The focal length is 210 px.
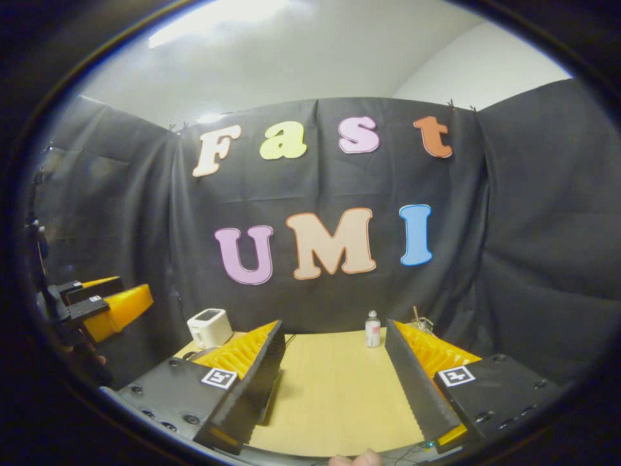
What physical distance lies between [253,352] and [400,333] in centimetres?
9.0

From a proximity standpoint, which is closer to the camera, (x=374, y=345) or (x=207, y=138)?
(x=374, y=345)

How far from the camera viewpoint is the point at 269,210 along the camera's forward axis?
2.803 feet

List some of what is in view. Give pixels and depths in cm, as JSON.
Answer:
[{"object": "bottle", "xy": [373, 329], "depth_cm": 70.3}, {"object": "white toaster", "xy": [209, 327], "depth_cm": 69.6}, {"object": "wooden table", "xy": [335, 388], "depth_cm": 48.0}]

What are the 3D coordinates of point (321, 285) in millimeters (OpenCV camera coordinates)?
(43, 255, 870)

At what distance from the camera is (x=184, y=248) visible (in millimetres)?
883

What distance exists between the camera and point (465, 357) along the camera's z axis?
6.3 centimetres

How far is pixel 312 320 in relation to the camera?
88.8cm

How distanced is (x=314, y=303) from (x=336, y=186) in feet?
1.93

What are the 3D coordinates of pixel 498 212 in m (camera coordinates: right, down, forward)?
(0.893, -0.123, 0.691)

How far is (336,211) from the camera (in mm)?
839

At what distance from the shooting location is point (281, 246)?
86.5cm

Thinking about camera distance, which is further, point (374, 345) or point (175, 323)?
point (175, 323)

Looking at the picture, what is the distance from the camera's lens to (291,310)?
0.89 m

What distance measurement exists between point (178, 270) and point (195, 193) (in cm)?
43.8

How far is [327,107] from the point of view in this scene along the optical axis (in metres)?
0.81

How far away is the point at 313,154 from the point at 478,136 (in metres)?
0.93
